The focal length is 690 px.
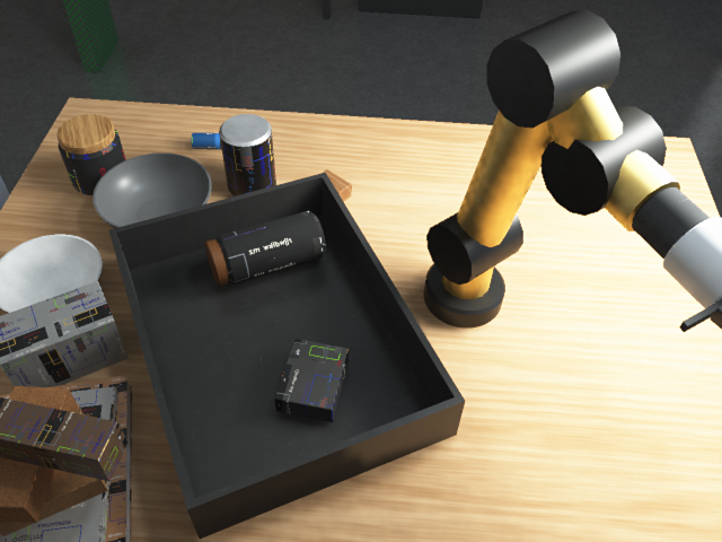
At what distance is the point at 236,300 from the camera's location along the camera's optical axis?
2.979ft

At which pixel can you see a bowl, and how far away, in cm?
(150, 188), 103.9 cm

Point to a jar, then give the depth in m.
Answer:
(265, 248), 0.892 m

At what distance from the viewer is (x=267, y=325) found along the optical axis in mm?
882

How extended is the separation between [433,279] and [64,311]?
0.45 meters

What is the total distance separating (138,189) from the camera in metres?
1.03

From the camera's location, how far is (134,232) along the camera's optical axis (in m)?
0.90

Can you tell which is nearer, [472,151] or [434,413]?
[434,413]

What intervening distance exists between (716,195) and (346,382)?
215.0cm

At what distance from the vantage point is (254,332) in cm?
87.5

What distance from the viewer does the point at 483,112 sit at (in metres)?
2.79

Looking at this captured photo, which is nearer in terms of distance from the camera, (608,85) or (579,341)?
(608,85)

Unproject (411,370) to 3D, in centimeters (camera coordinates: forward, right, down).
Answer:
(84.2, 6.1, 12.2)

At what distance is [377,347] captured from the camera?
0.86m

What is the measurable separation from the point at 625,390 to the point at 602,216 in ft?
1.00

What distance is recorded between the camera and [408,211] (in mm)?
1032

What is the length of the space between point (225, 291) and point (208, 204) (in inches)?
4.67

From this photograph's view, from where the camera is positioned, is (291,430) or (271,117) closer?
(291,430)

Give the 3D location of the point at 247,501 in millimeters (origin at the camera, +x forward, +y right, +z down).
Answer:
(690, -113, 231)

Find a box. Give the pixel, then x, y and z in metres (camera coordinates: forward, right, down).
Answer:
[60,339], at (0.772, -0.336, 0.076)
